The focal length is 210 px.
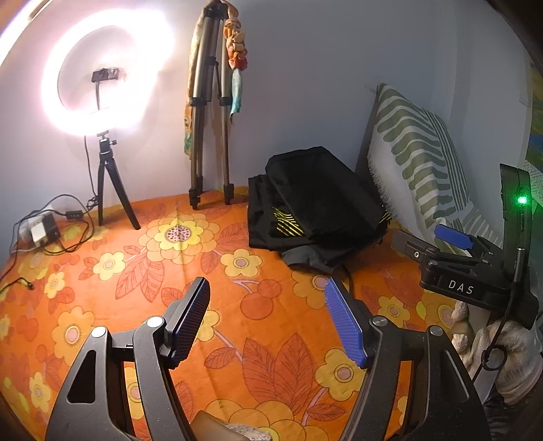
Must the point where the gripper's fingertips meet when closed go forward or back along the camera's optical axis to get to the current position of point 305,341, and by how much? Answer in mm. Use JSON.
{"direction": "forward", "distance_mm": 106}

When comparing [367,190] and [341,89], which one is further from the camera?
[341,89]

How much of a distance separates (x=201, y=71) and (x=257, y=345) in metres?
0.473

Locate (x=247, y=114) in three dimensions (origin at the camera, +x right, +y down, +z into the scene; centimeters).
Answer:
(-5.0, -27.7, 48.2)

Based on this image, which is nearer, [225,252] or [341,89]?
[225,252]

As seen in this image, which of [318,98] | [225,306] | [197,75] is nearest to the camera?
[225,306]

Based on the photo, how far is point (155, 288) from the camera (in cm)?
27.9

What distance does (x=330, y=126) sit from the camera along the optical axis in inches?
23.33

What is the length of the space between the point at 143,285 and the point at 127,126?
360 mm

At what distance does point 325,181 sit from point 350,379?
0.372 metres

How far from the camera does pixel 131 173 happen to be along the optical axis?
1.434ft

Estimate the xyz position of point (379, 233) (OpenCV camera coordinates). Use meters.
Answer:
(0.229, 0.021, 0.384)

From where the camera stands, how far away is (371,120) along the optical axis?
2.030 feet

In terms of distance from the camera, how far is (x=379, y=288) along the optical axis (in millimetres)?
318

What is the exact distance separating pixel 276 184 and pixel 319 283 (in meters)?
0.219

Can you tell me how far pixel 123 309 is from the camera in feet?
0.776

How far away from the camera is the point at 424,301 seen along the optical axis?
289mm

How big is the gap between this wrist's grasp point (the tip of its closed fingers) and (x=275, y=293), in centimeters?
18.4

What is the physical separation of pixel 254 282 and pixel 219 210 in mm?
221

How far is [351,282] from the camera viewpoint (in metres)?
0.329

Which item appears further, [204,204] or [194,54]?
[204,204]

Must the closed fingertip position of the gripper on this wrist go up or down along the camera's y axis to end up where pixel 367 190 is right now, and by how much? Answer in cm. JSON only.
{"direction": "up", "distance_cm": 10.1}

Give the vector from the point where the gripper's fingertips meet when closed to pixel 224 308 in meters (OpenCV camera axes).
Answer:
(-0.058, 0.083, 0.138)

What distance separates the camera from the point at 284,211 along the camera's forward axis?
397mm

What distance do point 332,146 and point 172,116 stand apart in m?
0.497

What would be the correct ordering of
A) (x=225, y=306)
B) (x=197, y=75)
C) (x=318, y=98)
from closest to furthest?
(x=225, y=306)
(x=197, y=75)
(x=318, y=98)

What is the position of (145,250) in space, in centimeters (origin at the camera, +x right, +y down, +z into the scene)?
(-22.7, 5.1, 34.1)
